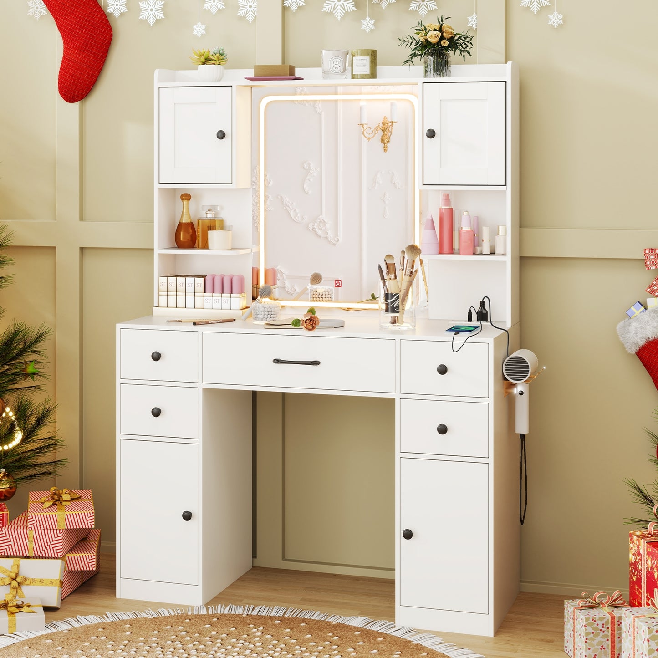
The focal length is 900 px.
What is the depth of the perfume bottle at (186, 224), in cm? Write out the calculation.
Edge pixels: (185, 193), (185, 248)
Actual size ~ 20.5 cm
Apparent size = 248 - 193 = 55 px
Distance from the camera = focal length * actual size / apparent size = 900 * 20.5 / 55 = 335.5 cm
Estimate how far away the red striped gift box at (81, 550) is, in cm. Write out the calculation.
Edge pixels: (91, 528), (91, 570)
Actual size ~ 14.8 cm
Apparent size = 570 - 528 = 42 px
Distance from the camera = focal length * actual size / apparent size = 900 * 14.8 / 42 = 317.1 cm
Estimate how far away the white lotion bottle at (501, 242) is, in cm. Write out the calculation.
Edge pixels: (500, 225), (500, 255)
Actual size ~ 10.1 cm
Apparent size = 255 - 225 = 30 px
Distance from the camera = focal length * actual size / apparent size = 900 * 10.1 / 30 = 303.0 cm
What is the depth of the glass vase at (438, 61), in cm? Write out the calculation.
Edge pixels: (436, 48), (436, 77)
Actual size ~ 9.8 cm
Apparent size = 77 - 48 = 29 px
Distance from the camera = focal length * actual size / apparent size = 900 * 9.8 / 29 = 304.1 cm
